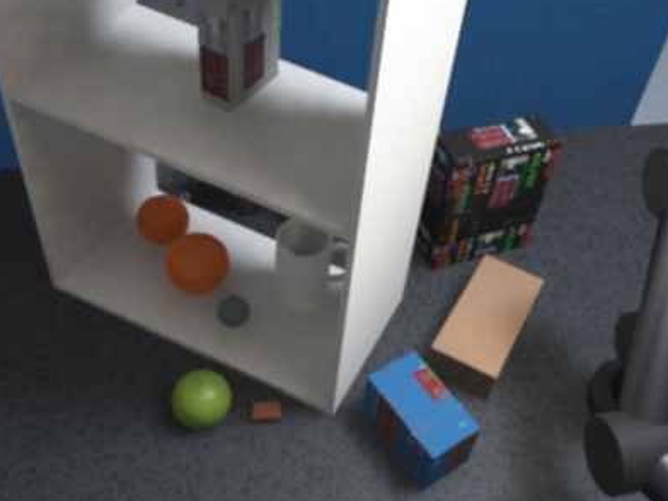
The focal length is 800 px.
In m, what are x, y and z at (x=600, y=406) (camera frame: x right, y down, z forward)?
(0.326, 0.191, 0.955)

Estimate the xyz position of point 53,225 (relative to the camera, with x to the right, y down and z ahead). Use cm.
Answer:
(-32.8, -3.0, 99.6)

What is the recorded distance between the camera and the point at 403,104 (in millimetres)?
694

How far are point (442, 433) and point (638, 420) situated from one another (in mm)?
216

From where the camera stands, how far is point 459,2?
0.733 metres

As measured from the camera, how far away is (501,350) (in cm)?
97.5

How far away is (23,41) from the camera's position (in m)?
0.825

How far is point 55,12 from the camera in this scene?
0.848 m

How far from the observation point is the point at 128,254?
109.8cm

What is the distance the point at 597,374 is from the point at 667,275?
25.5 centimetres

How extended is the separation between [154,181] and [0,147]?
1.565 feet

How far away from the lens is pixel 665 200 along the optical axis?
79.0 cm

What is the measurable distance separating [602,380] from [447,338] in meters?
0.203

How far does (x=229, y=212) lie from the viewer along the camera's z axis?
1.175 metres

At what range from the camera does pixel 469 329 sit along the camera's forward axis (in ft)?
3.259

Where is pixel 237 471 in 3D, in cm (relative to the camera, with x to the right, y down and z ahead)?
(-10.3, 24.3, 91.0)
